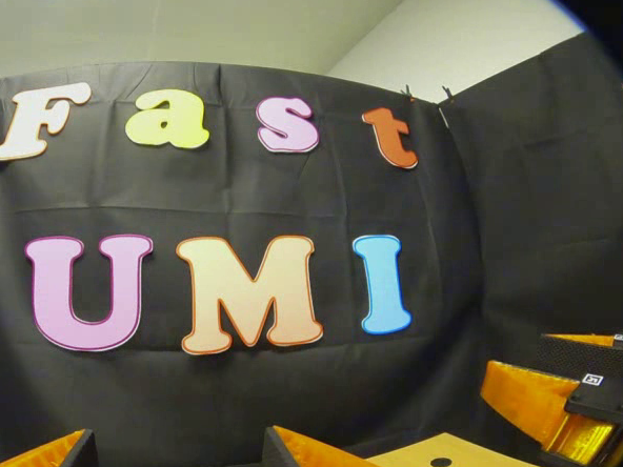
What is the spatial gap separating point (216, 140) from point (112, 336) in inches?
25.75

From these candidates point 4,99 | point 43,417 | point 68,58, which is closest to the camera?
point 43,417

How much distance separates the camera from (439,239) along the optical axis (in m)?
1.086

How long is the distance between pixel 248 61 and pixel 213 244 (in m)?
2.869

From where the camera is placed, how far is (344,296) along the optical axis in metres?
0.848

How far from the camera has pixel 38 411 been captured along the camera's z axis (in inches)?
17.64

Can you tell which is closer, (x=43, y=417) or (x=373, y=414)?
(x=43, y=417)

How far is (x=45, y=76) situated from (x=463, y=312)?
65.73 inches

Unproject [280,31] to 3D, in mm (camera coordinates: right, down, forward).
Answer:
(-52, -2058, 2510)

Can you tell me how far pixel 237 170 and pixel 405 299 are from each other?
0.616m

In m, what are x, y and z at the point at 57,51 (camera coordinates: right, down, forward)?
(-1.906, -1.958, 1.872)

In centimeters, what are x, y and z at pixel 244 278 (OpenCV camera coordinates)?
(-15.3, 11.7, 75.2)

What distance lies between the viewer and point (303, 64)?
302.8 centimetres

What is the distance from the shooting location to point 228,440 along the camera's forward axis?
2.016ft

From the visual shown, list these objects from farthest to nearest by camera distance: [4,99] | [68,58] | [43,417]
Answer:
[68,58] → [4,99] → [43,417]

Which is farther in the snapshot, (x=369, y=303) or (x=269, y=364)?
(x=369, y=303)

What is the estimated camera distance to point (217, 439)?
1.983ft

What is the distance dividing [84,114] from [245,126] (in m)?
0.485

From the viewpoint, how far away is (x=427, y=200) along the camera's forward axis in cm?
113.9

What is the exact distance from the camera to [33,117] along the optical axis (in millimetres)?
681

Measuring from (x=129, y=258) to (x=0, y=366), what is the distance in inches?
17.41

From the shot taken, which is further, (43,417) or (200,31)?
(200,31)

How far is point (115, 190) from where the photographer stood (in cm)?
70.5
